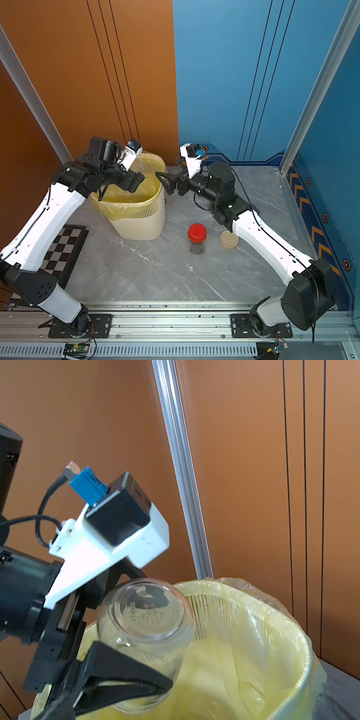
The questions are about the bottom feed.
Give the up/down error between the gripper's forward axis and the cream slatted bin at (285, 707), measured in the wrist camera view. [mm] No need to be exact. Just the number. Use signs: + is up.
-85

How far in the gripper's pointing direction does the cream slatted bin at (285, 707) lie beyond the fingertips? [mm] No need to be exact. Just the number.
61

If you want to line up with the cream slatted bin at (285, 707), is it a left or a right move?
right

